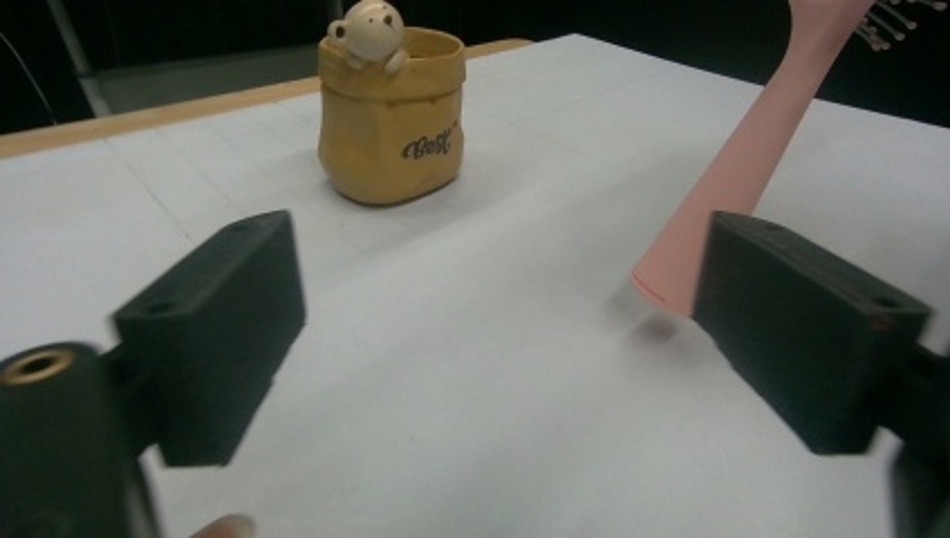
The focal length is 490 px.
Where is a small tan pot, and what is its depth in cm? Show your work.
Position in the image: (390, 128)
Edge pixels: (323, 115), (460, 115)
Apparent size = 460 − 323 = 137 px
Real size ≈ 7.2 cm
Distance = focal length × real size ÷ apparent size = 490 × 7.2 ÷ 137 = 25.8 cm
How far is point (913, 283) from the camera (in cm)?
24.0
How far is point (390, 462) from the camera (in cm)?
15.1
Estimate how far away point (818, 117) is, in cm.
41.5
